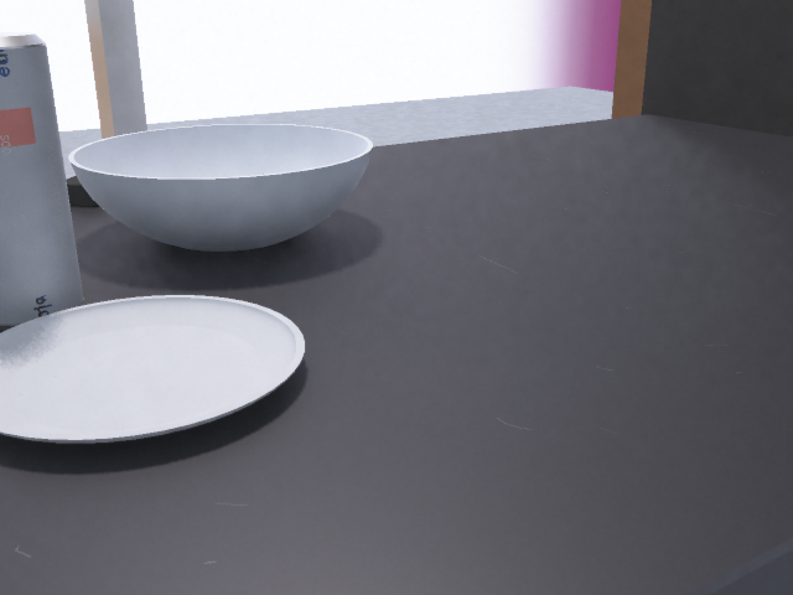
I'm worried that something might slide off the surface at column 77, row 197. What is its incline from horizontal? about 90°
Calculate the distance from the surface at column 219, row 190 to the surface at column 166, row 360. about 125 mm
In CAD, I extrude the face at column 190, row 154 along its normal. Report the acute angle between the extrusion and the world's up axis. about 62°
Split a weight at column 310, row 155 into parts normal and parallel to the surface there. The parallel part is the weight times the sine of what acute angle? about 62°
